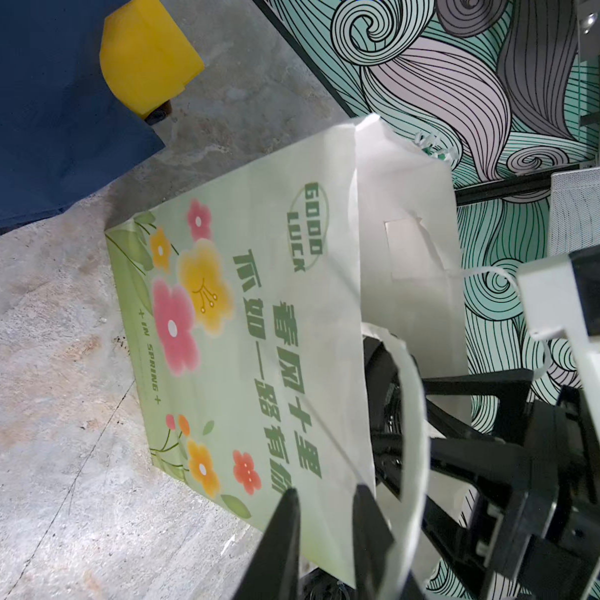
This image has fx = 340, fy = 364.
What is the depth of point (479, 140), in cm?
71.0
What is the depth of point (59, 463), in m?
0.266
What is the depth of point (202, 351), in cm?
21.7
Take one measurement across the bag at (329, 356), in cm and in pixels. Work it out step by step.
True span ≈ 28.0 cm
Edge pixels: (139, 396), (463, 329)
Span in the image = √((463 - 139)² + (396 - 329)²) = 331 px
